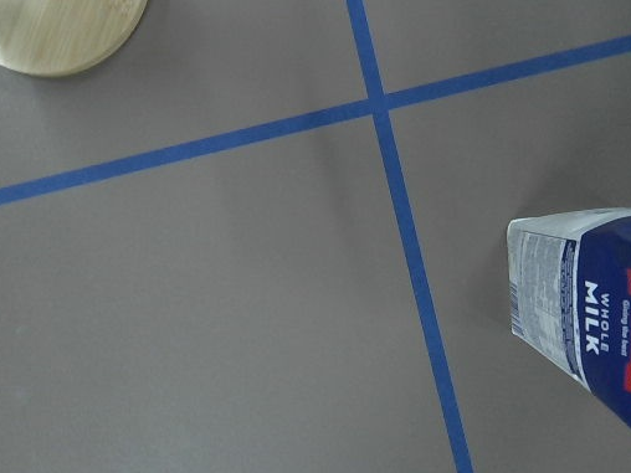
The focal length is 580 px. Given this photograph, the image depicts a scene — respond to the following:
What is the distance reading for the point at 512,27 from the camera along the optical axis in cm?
34.5

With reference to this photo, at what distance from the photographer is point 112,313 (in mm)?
366

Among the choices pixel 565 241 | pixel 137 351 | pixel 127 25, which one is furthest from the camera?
pixel 137 351

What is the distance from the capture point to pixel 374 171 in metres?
0.354

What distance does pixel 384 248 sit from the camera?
356 millimetres

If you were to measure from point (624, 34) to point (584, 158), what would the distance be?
79mm

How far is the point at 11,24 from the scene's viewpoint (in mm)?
345

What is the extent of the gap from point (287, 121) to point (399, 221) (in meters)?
0.093

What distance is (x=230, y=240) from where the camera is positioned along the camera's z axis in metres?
0.360

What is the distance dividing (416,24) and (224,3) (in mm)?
118

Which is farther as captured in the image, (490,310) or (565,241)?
(490,310)

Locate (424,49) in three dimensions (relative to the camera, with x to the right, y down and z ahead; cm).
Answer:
(6.6, -11.4, 34.8)

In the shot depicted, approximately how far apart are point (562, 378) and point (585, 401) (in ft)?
0.068

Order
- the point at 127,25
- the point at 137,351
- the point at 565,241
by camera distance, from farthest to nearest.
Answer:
the point at 137,351, the point at 127,25, the point at 565,241

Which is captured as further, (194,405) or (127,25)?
(194,405)

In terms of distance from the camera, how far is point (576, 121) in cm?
34.6

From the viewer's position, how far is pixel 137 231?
0.362 metres

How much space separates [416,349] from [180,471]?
0.547 feet

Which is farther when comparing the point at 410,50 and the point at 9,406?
the point at 9,406

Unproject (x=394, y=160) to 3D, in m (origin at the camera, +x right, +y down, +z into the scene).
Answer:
(0.048, -0.047, 0.353)

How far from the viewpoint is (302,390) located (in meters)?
0.363

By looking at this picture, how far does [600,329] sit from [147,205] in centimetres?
26.1

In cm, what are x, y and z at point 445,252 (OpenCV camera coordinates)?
(8.0, 1.0, 35.5)
